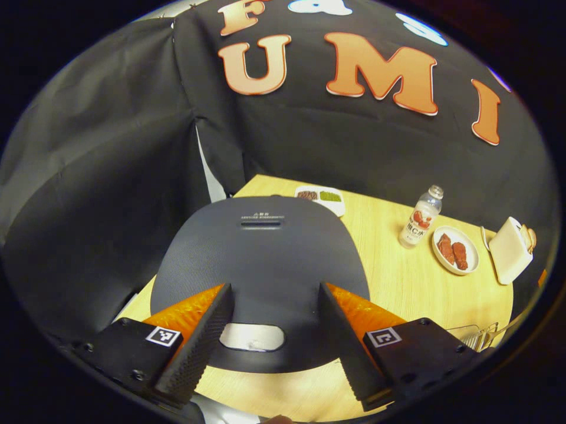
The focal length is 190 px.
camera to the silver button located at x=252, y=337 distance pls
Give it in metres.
Somewhere near 0.12 m.
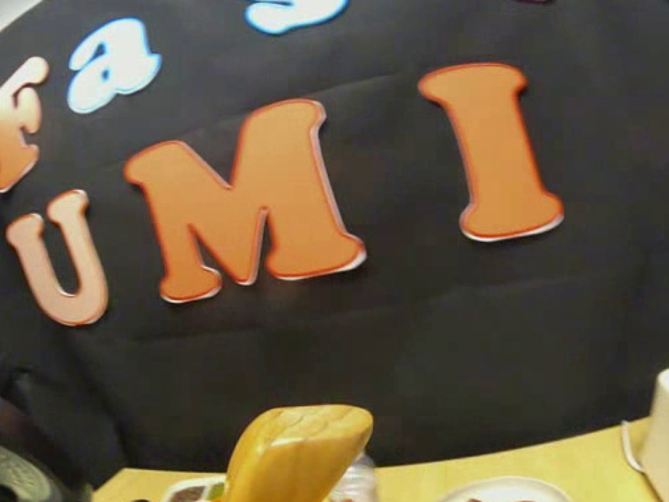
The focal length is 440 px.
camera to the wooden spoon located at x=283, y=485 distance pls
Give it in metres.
Somewhere near 0.08 m.
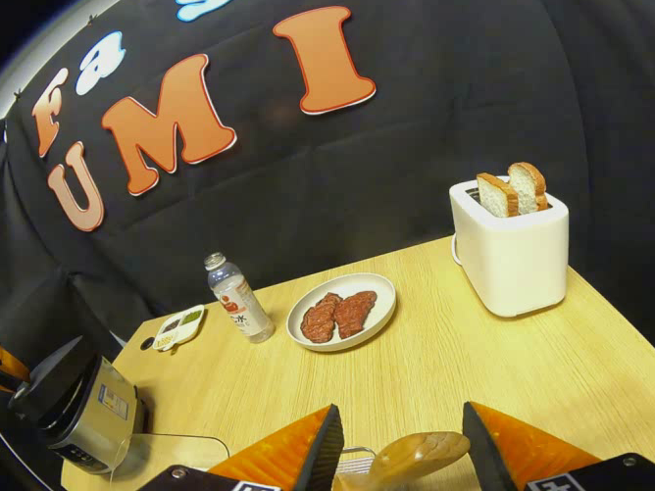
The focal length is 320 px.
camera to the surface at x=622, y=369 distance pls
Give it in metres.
Somewhere near 0.20 m.
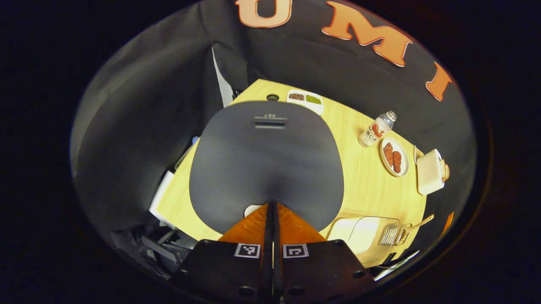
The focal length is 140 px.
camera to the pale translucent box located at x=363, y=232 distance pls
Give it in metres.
Somewhere near 0.27 m.
